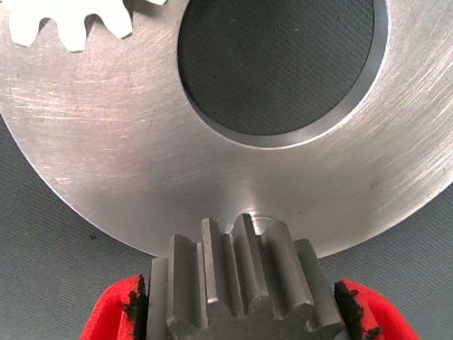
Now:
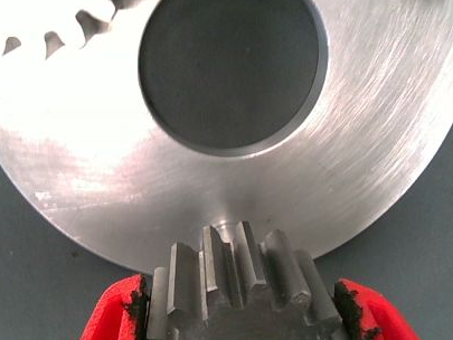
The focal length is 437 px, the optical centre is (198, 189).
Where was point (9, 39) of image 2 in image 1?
[43, 20]
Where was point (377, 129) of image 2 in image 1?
[426, 123]
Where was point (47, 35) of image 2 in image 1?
[88, 17]
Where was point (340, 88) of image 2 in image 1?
[394, 79]
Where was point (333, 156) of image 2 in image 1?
[376, 149]
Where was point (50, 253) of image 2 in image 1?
[68, 235]
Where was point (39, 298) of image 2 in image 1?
[54, 278]
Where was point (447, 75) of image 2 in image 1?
out of view
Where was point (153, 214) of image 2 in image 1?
[180, 202]
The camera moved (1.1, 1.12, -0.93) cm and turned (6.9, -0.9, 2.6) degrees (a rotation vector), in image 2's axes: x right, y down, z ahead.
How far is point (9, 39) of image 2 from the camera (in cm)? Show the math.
In image 1: (43, 20)
Lens distortion: small
Without the rotation = (43, 20) rotated by (-6.9, 0.9, -2.6) degrees = (50, 85)
Parallax in y = 85 − 39 = 46 px
Pixels from centre = 85 − 189 = -104 px
Depth = (focal length × move down − pixels from centre × move ahead) / parallax = (437 × 1.12 − (-104) × (-0.93)) / 46 = (489.44 − 96.72) / 46 = 392.72 / 46 = 8.5 cm
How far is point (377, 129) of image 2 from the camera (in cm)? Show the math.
In image 1: (426, 123)
Lens distortion: small
Without the rotation = (426, 123) rotated by (-6.9, 0.9, -2.6) degrees = (430, 165)
Parallax in x = 430 − 377 = 53 px
Pixels from centre = 430 − 198 = 232 px
Depth = (focal length × move right − pixels from centre × move ahead) / parallax = (437 × 1.1 − 232 × (-0.93)) / 53 = (480.7 − (-215.76)) / 53 = 696.46 / 53 = 13.1 cm
